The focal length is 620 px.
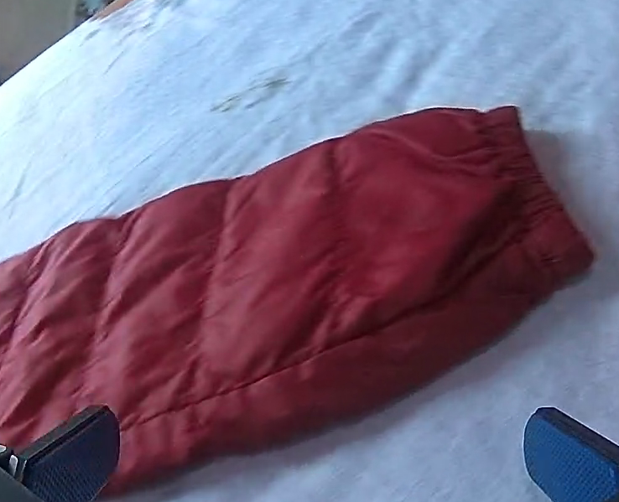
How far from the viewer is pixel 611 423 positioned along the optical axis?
0.16 meters

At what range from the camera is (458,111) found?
258mm

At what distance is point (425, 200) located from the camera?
220 millimetres

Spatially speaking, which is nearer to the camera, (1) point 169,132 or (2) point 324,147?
(2) point 324,147

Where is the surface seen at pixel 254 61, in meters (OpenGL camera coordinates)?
(-0.037, 0.128, -0.409)

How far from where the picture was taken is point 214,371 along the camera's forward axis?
0.683 feet

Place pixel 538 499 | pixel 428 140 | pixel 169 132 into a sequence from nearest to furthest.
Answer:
pixel 538 499, pixel 428 140, pixel 169 132

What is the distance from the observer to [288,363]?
19.7cm

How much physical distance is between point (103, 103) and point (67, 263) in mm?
210

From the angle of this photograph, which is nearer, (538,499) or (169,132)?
(538,499)

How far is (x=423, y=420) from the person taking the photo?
181mm

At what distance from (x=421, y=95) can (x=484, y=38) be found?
0.06 metres

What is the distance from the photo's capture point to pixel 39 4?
1319 millimetres

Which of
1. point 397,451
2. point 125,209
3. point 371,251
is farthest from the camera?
point 125,209

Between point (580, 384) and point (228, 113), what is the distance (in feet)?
0.87

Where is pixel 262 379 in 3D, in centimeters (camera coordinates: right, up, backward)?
(-1.5, -4.1, -19.7)

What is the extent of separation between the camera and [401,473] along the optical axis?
17.1 centimetres

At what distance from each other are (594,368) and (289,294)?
104 mm

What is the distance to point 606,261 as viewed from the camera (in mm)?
197

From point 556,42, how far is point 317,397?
9.19 inches

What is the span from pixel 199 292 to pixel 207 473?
0.08 metres

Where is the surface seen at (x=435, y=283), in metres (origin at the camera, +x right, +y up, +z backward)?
(0.040, -0.010, -0.195)
